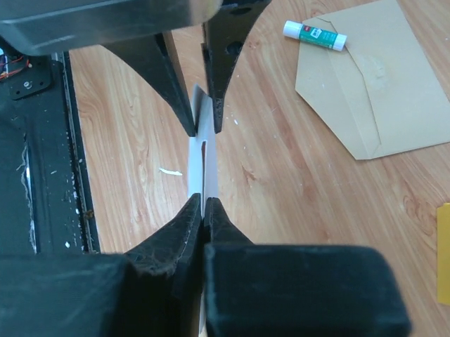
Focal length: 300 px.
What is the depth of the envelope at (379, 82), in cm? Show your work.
Real size ~ 15.6 cm
Edge pixels: (318, 114), (426, 58)
Apparent size = sqrt((426 - 318)**2 + (114 - 58)**2) = 122 px
Depth = focal length * real size / apparent size = 300 * 15.6 / 122 = 38.4 cm
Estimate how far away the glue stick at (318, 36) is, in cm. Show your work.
Real size ~ 8.2 cm
Edge pixels: (284, 27), (344, 43)
Apparent size = sqrt((344 - 284)**2 + (43 - 27)**2) = 62 px
Depth = focal length * real size / apparent size = 300 * 8.2 / 62 = 39.7 cm
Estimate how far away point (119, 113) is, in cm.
43.0
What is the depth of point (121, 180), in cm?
39.6
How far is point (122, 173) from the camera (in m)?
0.399
